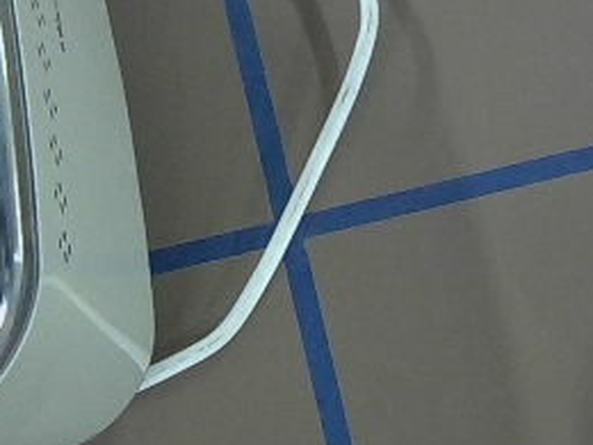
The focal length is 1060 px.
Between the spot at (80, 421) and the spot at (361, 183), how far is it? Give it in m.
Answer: 0.146 metres
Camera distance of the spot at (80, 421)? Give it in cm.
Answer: 37.9 centimetres
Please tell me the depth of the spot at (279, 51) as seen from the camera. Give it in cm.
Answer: 45.5 centimetres
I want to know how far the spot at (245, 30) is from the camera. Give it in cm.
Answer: 45.7 centimetres
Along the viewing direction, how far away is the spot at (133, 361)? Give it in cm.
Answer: 38.9 centimetres
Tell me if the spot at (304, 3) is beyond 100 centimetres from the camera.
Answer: no
